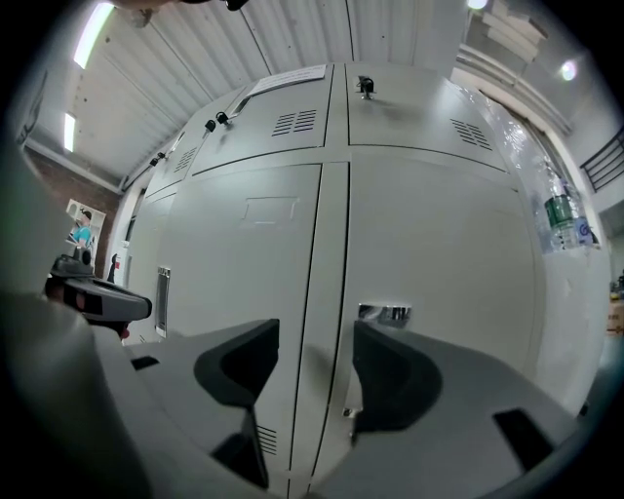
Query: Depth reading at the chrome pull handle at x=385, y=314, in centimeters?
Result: 11.0
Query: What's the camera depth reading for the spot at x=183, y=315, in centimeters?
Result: 15.1
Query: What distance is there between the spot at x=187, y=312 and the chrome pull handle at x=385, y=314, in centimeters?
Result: 23.3
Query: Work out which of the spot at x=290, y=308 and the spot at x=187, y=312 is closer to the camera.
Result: spot at x=290, y=308
